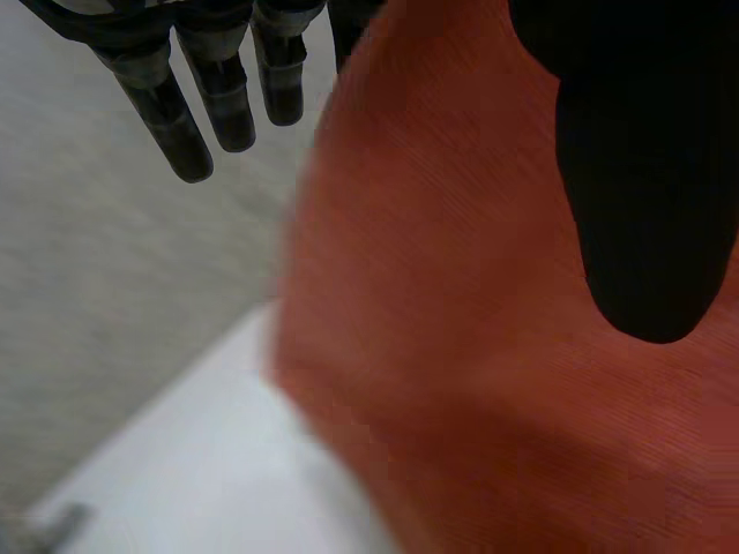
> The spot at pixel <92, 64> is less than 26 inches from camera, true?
yep
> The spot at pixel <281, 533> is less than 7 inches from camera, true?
nope
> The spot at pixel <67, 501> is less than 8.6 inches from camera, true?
nope
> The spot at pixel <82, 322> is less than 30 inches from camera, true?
yep
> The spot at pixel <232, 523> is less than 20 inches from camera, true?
yep
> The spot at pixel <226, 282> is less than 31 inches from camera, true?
yep
